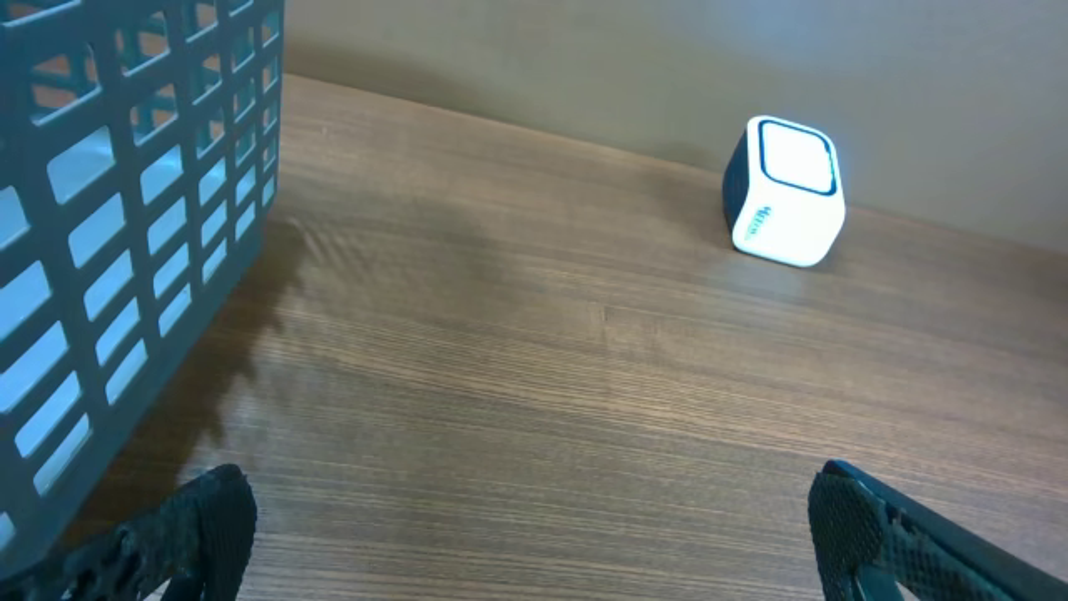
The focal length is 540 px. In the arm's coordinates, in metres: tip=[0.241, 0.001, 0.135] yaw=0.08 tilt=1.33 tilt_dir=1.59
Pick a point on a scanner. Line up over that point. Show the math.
Scanner: pixel (781, 191)
Spot straight below the gripper: below the image
Gap right in the image ≈ 0.235 m
Gap up in the image ≈ 0.360 m
Image right, in the arm's axes = (cos(yaw), sin(yaw)) = (cos(0.08), sin(0.08)) = (0.997, 0.080)
Image up, in the arm's axes = (-sin(yaw), cos(yaw)) = (-0.080, 0.997)
Move = gap right × image right + gap up × image up = 0.235 × (0.997, 0.080) + 0.360 × (-0.080, 0.997) = (0.205, 0.378) m
Target = tip + move = (0.241, 0.001) + (0.205, 0.378) = (0.446, 0.379) m
Length of the move = √(0.205² + 0.378²) = 0.430 m
Lined up to begin with (within 0.02 m)? 0.430 ≥ 0.02, so no
